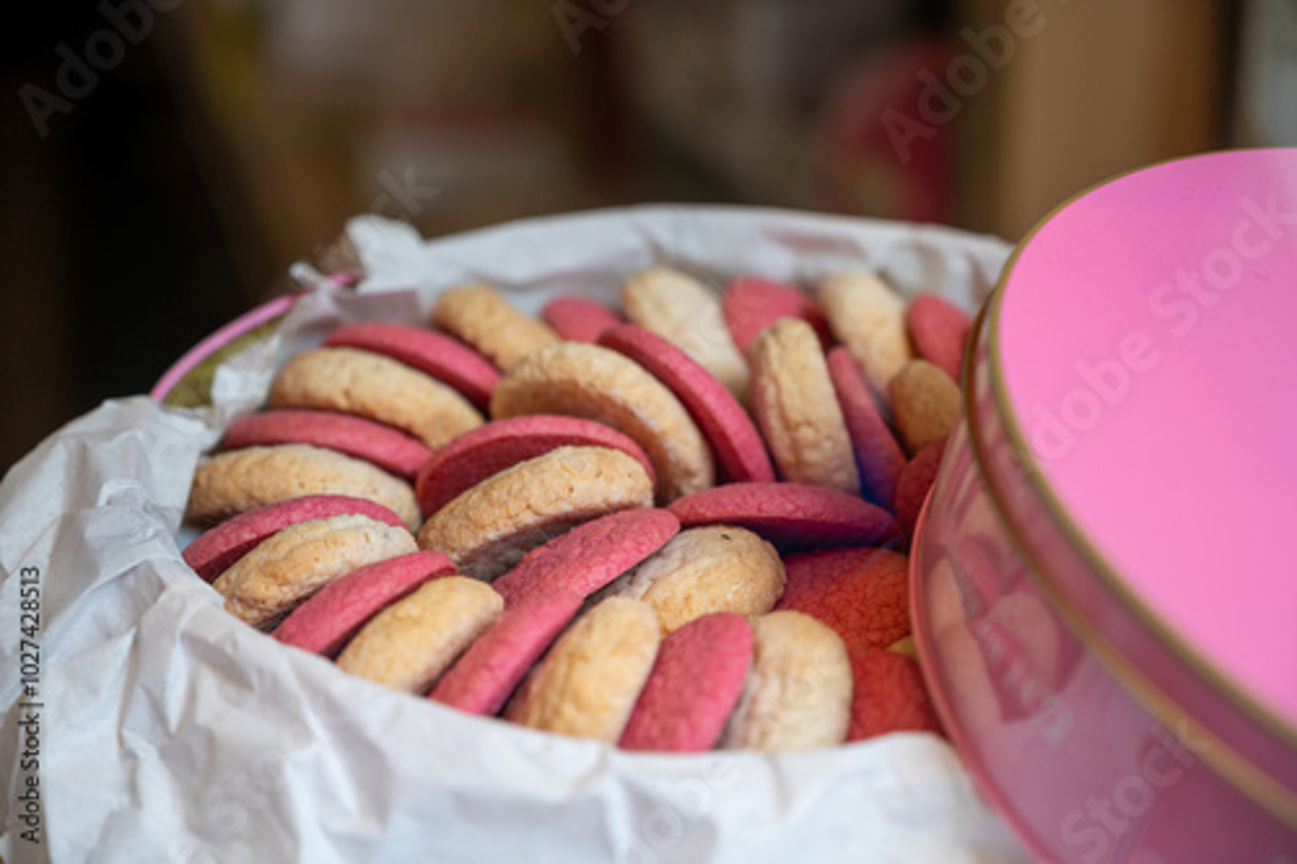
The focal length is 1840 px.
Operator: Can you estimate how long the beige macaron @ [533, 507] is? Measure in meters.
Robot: It comes to about 0.049m.
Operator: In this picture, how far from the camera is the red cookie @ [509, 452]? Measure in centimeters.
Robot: Its depth is about 40.7cm.
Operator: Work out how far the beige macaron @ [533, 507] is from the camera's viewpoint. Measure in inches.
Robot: 15.0in, roughly.
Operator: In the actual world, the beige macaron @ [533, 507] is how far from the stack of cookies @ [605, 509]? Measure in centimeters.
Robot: My estimate is 1.7cm.
